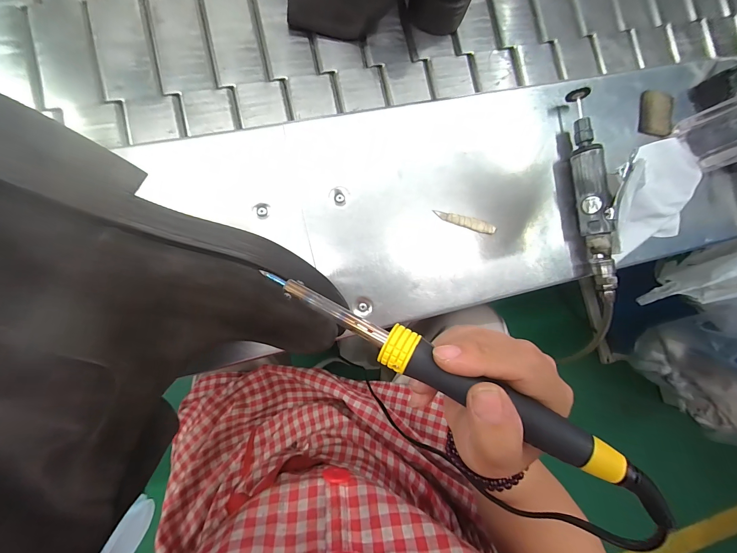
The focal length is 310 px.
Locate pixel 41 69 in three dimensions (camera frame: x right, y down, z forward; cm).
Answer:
(-38.2, -24.2, 36.2)

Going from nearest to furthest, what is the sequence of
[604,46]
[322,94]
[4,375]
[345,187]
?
[4,375] < [345,187] < [322,94] < [604,46]

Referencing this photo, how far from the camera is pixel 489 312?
1.544ft

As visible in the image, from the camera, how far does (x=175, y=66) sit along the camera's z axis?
0.38 m

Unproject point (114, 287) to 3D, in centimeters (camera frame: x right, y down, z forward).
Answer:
(-13.4, 0.6, 16.3)

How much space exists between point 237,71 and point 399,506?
50.0 cm

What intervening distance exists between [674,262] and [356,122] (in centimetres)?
80.8

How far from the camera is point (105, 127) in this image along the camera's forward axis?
360mm

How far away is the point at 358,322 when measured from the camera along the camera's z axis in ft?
0.58

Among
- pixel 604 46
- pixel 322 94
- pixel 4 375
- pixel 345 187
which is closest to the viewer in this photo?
pixel 4 375

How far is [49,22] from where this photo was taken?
14.46 inches

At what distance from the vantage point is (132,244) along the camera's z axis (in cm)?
17.1

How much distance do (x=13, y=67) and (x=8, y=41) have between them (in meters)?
0.03

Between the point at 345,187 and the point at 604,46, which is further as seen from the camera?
the point at 604,46

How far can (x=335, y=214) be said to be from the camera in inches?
13.67

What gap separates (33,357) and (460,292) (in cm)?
34.4

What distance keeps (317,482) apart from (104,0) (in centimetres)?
59.5

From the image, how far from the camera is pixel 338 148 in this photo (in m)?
0.36

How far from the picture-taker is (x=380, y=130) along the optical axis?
37.2 centimetres

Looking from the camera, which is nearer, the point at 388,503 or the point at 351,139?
the point at 388,503

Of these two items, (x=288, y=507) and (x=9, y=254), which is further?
(x=288, y=507)

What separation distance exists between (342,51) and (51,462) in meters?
0.48

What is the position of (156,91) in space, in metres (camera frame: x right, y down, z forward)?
(-0.255, -0.223, 0.374)
